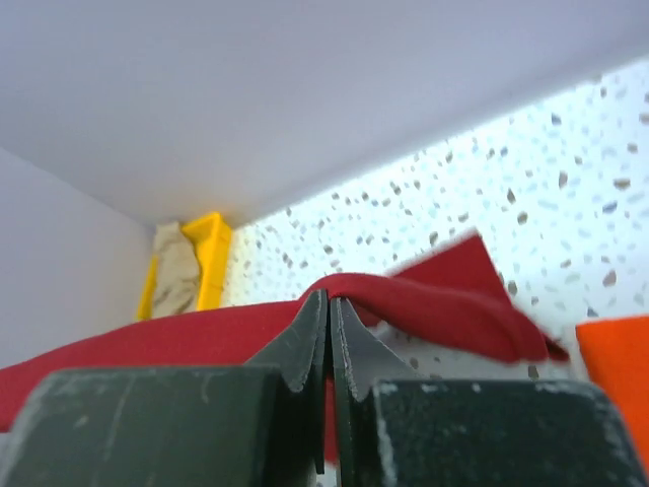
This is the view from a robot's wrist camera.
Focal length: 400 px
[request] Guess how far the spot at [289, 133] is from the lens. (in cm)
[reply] 77.9cm
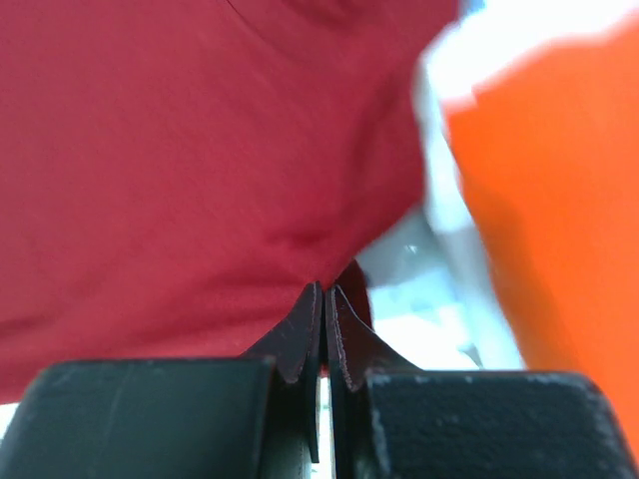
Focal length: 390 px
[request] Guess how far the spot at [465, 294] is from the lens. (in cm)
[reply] 19.7cm
